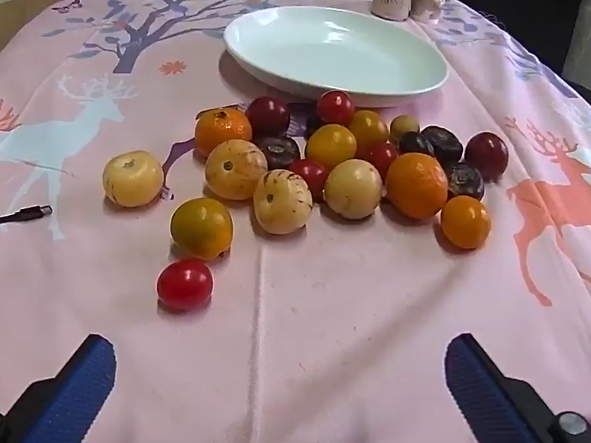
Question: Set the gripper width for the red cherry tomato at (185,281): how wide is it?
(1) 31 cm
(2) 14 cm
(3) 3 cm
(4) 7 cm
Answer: (3)

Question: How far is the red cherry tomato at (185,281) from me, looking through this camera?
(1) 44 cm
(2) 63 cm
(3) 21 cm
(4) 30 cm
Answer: (3)

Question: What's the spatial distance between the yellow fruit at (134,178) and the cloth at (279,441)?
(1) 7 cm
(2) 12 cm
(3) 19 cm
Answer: (3)

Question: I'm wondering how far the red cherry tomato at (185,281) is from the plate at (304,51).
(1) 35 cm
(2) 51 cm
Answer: (1)

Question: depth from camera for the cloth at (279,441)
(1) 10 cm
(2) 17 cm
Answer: (2)

